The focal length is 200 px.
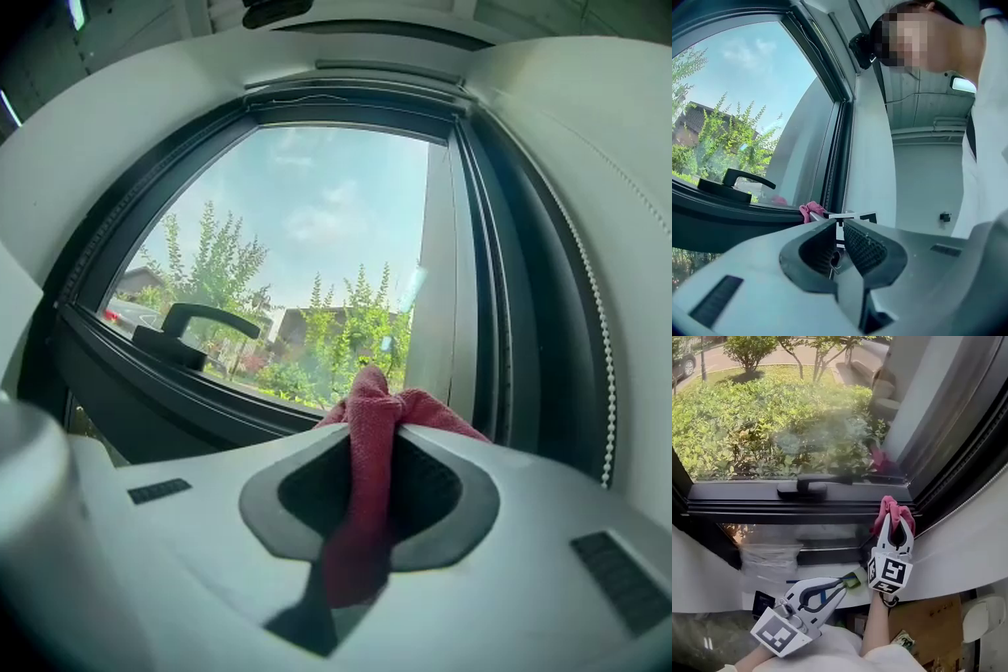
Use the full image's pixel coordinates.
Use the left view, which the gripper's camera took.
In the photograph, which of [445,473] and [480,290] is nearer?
[445,473]

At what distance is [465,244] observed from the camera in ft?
0.668

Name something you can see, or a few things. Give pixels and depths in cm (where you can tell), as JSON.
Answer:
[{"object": "cloth", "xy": [372, 435], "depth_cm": 8.7}, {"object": "beaded cord", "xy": [612, 398]}]

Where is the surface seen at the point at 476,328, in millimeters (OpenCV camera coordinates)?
(128, -6, 154)

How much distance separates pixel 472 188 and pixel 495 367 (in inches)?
10.64

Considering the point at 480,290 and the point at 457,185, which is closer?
the point at 480,290

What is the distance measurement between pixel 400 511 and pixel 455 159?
1.780 ft

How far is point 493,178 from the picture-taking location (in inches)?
6.84

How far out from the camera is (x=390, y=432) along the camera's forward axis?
0.088 meters

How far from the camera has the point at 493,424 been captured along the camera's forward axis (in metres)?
0.113

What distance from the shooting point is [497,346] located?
0.128 m

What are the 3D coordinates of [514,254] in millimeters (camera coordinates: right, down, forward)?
(167, -78, 132)

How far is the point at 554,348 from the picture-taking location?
0.308ft

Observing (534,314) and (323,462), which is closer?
(323,462)

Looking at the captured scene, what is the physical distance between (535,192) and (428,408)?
26.4 cm

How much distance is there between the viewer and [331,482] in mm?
77

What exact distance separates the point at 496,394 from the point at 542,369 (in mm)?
42

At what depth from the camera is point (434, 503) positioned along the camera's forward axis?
0.060 meters
